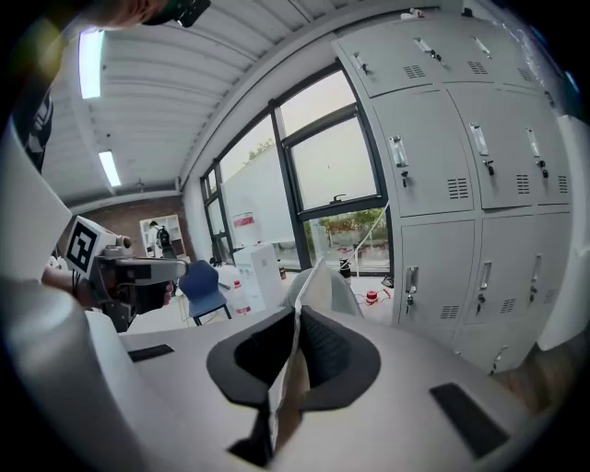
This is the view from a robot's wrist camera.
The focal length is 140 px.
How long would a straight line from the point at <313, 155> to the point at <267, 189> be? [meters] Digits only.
0.767
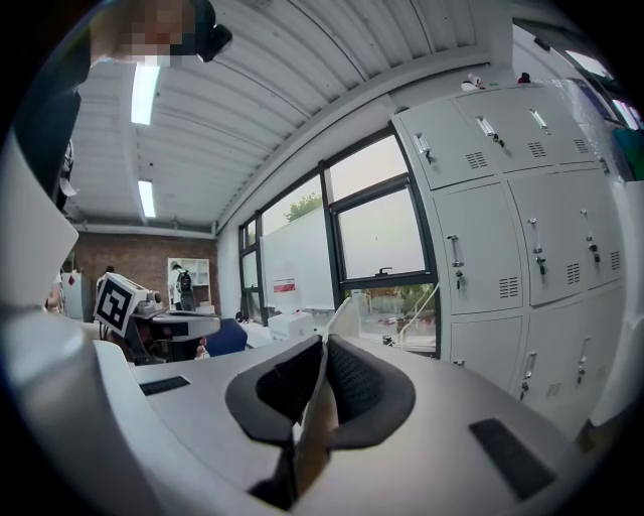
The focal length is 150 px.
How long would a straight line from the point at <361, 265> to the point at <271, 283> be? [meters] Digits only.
1.688
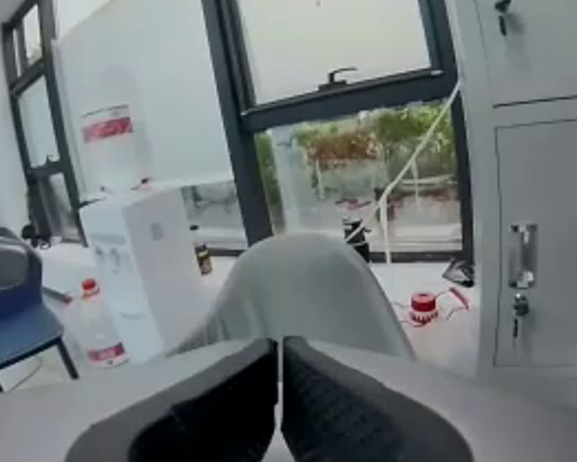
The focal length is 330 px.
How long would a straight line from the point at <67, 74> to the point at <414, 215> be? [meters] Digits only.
2.548
